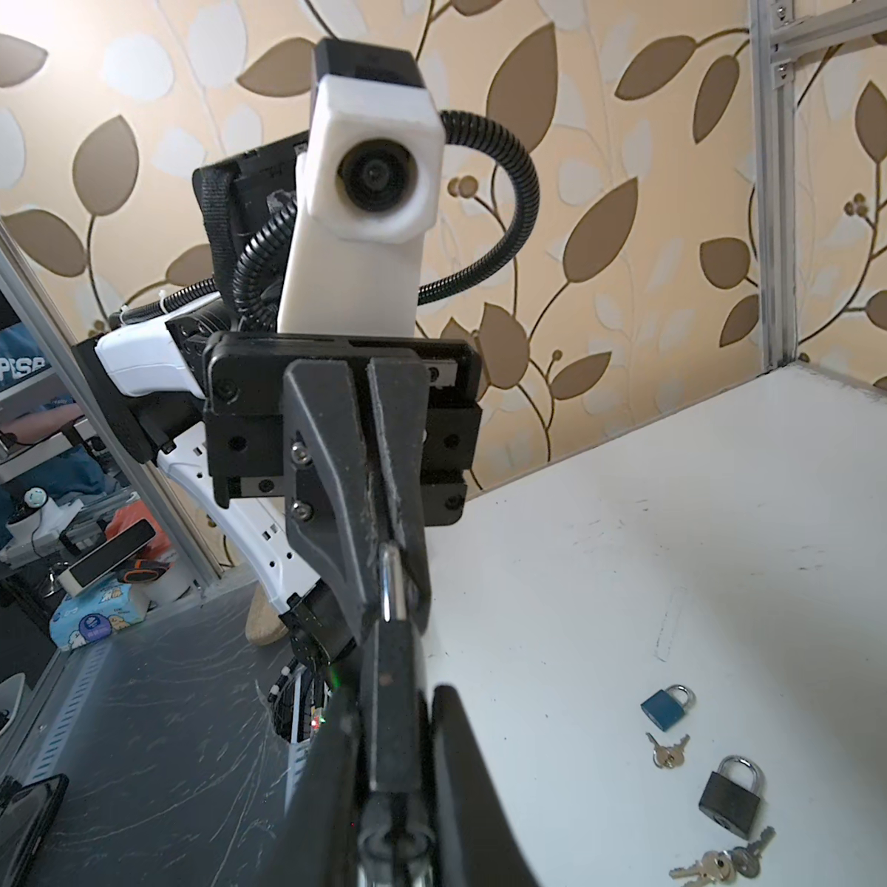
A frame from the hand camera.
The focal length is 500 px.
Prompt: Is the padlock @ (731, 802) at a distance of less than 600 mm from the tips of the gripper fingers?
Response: yes

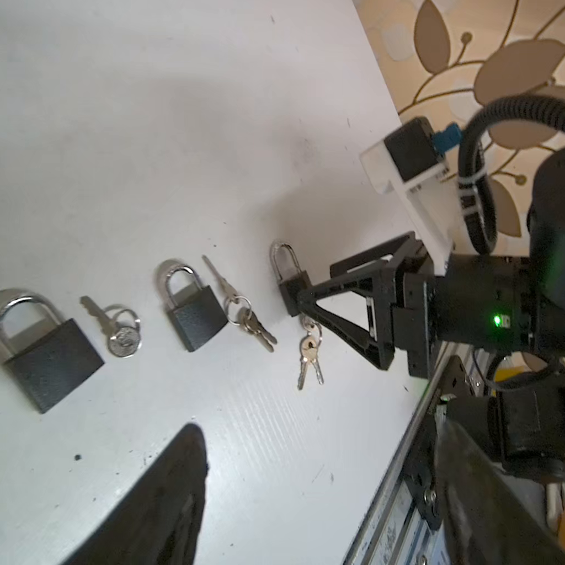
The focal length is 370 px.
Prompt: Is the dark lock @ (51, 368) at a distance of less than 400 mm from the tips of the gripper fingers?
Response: yes

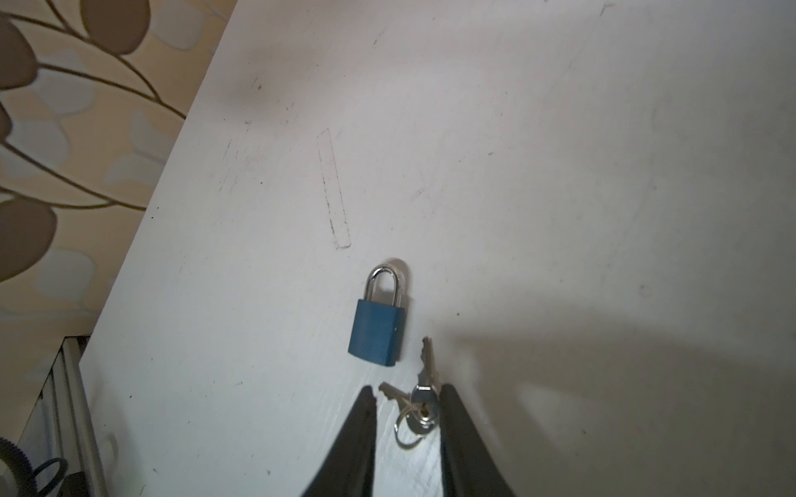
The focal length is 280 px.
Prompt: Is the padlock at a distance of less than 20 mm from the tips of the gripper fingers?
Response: no

